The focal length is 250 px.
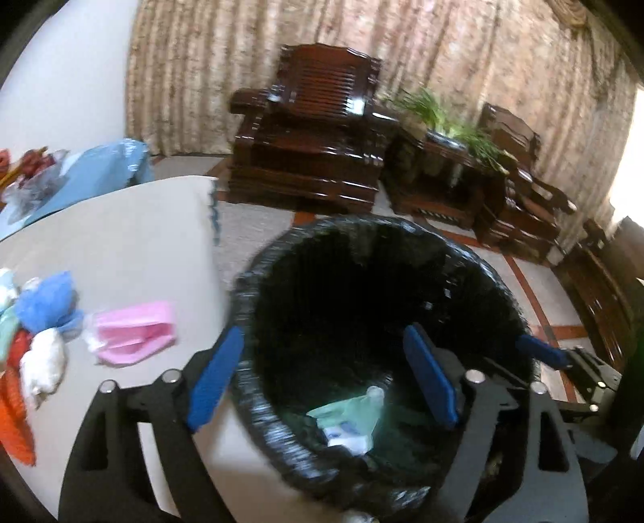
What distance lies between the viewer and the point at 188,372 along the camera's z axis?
7.3 centimetres

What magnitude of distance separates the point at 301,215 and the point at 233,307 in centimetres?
114.7

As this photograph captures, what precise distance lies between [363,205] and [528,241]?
1.286 meters

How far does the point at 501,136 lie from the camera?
4.726 feet

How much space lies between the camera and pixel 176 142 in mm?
1746

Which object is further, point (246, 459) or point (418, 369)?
point (246, 459)

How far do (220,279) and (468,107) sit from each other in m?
2.160

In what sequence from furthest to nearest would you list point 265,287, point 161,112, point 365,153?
point 161,112 → point 365,153 → point 265,287

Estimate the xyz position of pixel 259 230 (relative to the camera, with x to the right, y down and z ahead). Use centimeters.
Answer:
(-30.3, -15.9, 113.8)

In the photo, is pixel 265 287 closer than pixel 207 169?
Yes

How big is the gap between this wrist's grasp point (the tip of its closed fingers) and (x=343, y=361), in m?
0.280

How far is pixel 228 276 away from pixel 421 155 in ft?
3.916

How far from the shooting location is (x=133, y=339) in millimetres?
155

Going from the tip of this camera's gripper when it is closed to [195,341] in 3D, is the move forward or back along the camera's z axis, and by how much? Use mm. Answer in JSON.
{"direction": "forward", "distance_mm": 56}

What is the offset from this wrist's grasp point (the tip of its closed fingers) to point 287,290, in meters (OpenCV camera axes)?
(-0.040, -0.006, 0.141)

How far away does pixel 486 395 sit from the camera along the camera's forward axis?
58 mm

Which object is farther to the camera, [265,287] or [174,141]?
[174,141]

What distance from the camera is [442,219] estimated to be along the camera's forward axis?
1.557 m

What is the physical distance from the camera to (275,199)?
1.369 metres

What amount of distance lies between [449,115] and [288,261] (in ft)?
5.477

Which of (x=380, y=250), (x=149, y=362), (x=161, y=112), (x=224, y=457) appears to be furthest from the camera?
(x=161, y=112)

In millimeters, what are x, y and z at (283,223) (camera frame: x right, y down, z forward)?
(-199, -203, 1211)

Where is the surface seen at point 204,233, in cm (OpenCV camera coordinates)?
(-16.3, -4.2, 31.1)

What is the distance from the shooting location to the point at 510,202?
47.55 inches

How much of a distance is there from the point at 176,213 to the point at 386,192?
1.588 meters

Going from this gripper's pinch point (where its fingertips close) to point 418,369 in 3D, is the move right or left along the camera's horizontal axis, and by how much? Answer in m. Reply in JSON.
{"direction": "right", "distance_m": 0.041}

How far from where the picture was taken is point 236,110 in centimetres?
98.9
